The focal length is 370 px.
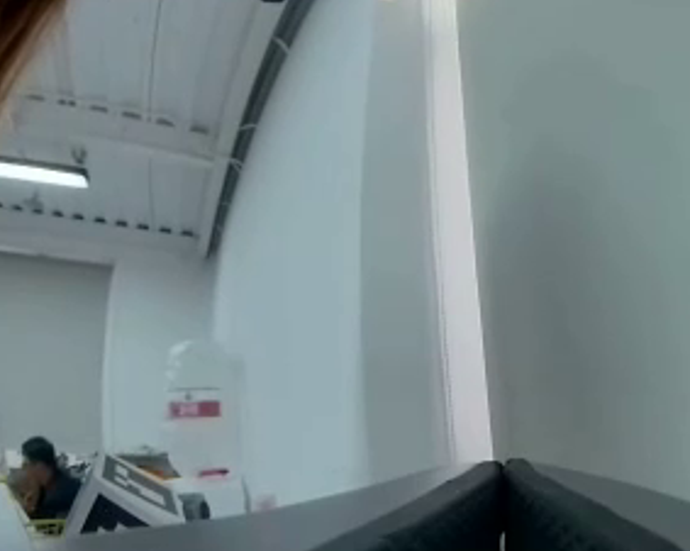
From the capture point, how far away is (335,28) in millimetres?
937

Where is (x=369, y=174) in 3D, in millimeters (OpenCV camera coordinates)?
(29, -139, 515)

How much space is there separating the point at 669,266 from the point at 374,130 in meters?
0.44

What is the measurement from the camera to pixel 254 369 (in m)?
1.19

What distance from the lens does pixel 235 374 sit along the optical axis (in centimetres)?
147.9

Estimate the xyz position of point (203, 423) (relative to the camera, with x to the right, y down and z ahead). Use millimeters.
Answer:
(-550, 532, 1406)

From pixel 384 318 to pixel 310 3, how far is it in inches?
71.40

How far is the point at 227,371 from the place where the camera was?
58.16 inches

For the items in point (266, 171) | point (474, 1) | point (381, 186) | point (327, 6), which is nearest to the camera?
point (381, 186)

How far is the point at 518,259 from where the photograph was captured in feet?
1.43

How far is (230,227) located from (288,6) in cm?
166.3

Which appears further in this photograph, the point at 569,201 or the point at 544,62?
the point at 544,62

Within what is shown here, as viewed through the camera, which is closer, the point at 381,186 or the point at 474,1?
the point at 381,186

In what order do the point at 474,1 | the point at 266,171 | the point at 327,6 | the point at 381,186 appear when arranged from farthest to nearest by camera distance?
1. the point at 266,171
2. the point at 327,6
3. the point at 474,1
4. the point at 381,186

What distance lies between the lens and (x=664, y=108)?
26.2 centimetres

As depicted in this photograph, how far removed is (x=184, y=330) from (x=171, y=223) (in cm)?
116.9

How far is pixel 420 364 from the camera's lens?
0.45 m

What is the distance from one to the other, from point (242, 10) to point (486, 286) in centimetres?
211.4

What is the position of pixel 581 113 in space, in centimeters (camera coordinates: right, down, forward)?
(27.2, -20.7, 36.5)

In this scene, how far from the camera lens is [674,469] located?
0.699ft

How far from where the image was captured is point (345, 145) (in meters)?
0.61

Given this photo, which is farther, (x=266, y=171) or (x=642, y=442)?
(x=266, y=171)

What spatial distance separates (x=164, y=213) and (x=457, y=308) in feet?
13.96
